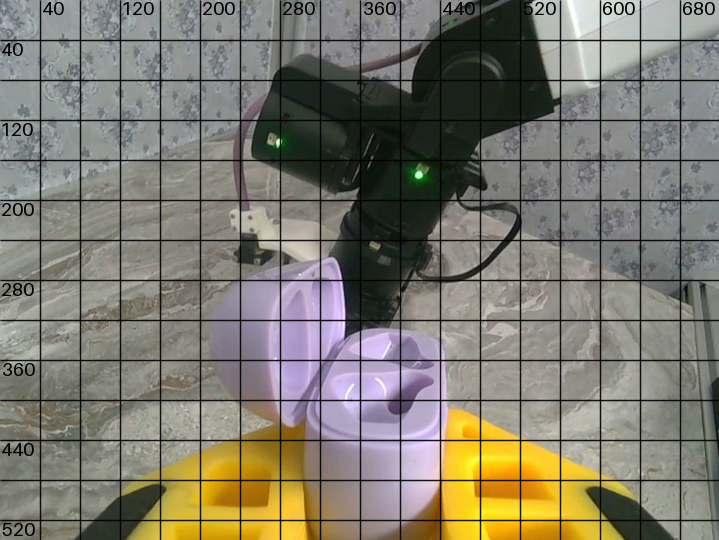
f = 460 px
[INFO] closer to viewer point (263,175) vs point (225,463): point (225,463)
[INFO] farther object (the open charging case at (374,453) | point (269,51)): point (269,51)
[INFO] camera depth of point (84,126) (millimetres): 557
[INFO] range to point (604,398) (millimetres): 429
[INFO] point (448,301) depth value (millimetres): 501
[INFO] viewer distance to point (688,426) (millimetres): 421
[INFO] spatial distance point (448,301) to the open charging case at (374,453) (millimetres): 454
